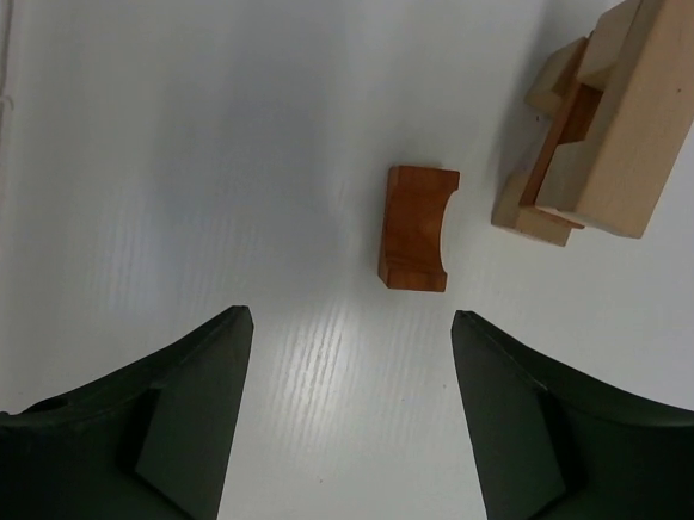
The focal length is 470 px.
3D distance between the spot at pixel (134,354) and the spot at pixel (141,334): 1.2 centimetres.
the spot at pixel (207,431) observed depth: 11.1 centimetres.
the spot at pixel (668,122) distance to camera: 16.6 centimetres.
the spot at pixel (141,334) distance to camera: 25.0 centimetres.
direct distance the spot at pixel (382,387)–the spot at pixel (207,431): 16.7 centimetres.
the spot at pixel (259,507) depth value: 27.1 centimetres.
